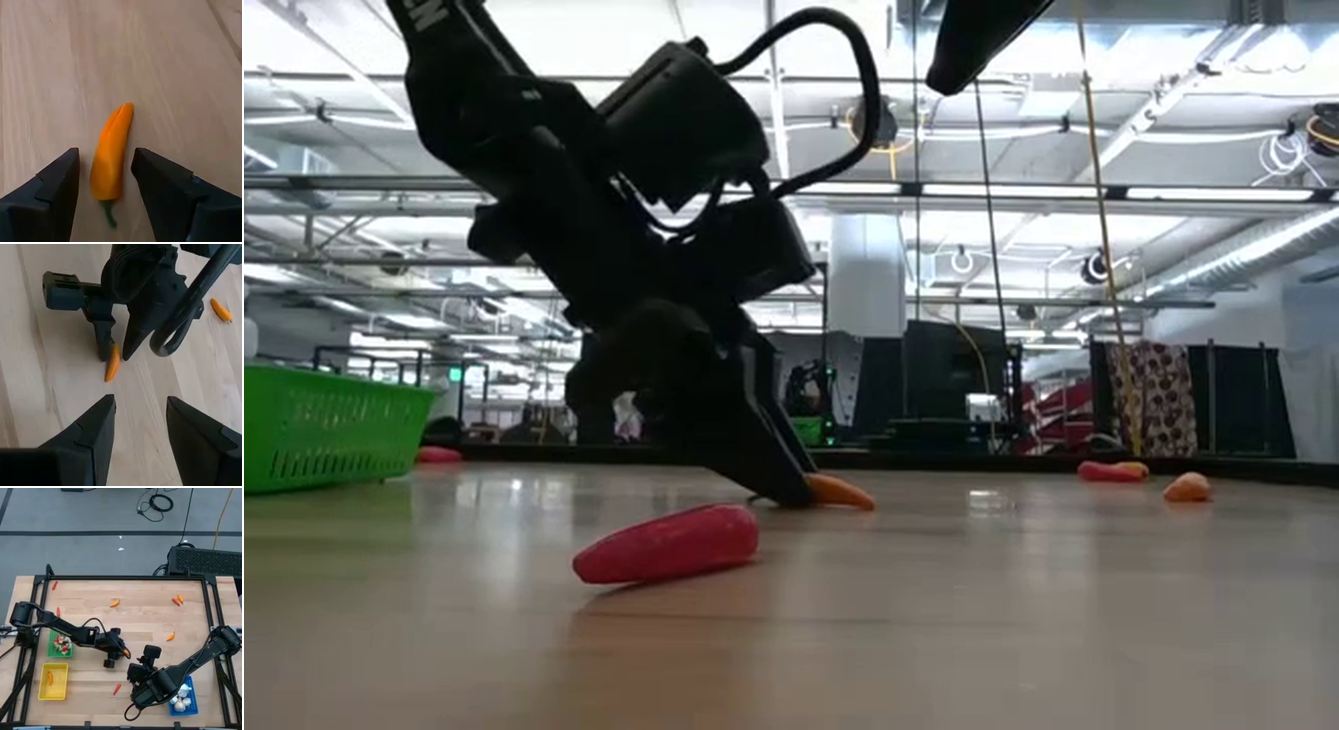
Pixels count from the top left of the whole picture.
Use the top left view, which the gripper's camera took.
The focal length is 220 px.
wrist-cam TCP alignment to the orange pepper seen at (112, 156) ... right by 0.000 m, up by 0.009 m
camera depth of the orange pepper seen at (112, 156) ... 0.097 m
